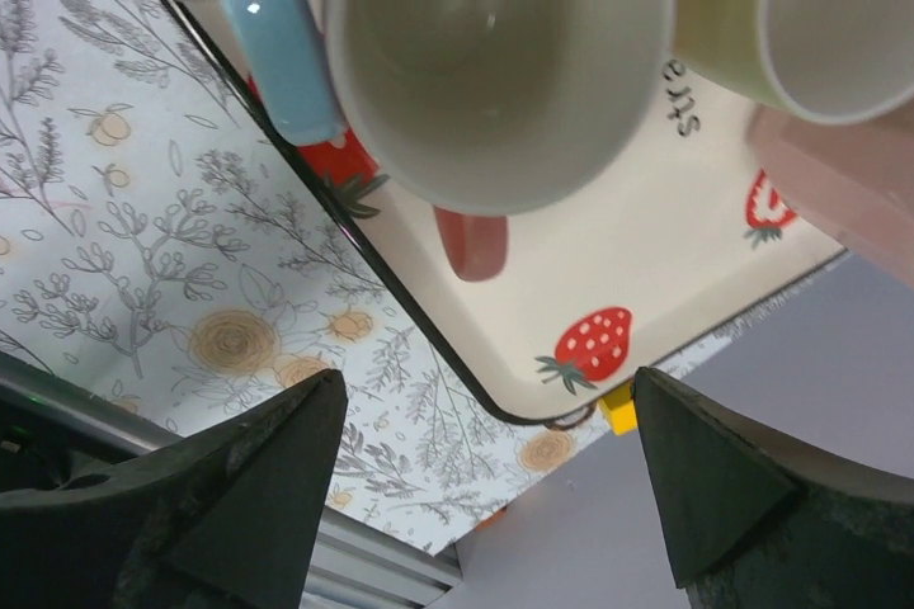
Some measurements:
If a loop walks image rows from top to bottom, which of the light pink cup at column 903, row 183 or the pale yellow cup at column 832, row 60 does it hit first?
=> The pale yellow cup.
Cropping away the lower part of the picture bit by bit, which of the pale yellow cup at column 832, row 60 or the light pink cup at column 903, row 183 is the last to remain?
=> The pale yellow cup.
